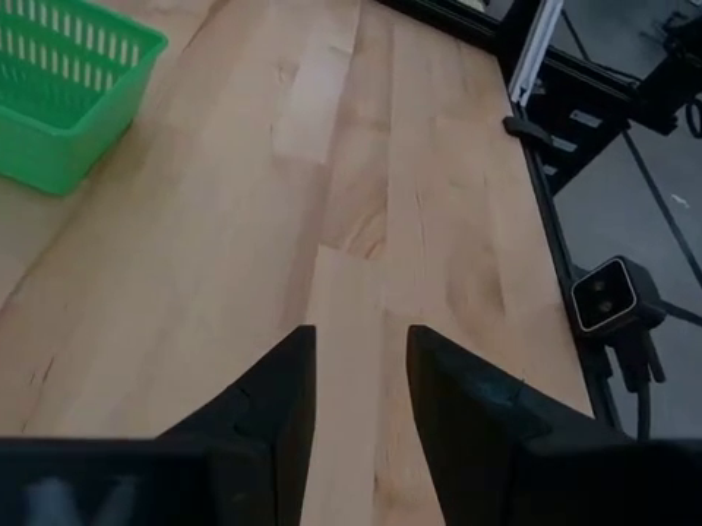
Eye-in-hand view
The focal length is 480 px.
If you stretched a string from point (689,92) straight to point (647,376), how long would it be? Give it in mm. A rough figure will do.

553 mm

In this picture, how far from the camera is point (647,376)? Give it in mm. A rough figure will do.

310 mm

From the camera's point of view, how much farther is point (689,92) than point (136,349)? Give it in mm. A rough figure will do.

454 mm

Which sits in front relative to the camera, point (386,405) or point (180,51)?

Point (386,405)

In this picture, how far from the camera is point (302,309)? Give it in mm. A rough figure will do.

276 mm

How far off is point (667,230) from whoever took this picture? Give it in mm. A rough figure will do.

2708 mm

